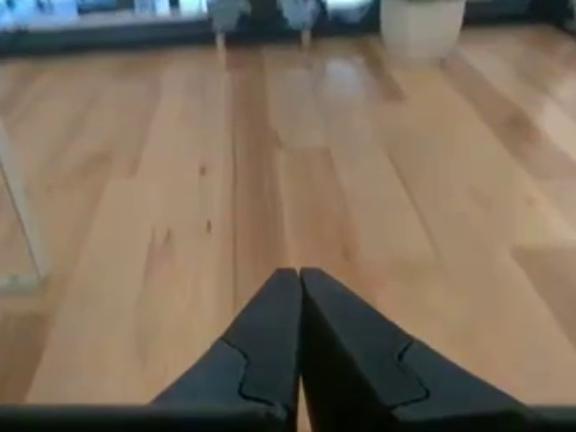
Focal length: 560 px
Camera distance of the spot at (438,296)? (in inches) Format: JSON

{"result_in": 11.9}

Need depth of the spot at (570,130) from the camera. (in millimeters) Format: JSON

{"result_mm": 461}

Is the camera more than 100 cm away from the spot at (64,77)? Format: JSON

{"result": false}

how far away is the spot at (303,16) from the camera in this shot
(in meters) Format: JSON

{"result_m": 0.679}

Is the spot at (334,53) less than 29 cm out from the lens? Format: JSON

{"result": false}

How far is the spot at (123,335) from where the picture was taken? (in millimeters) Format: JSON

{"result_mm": 284}

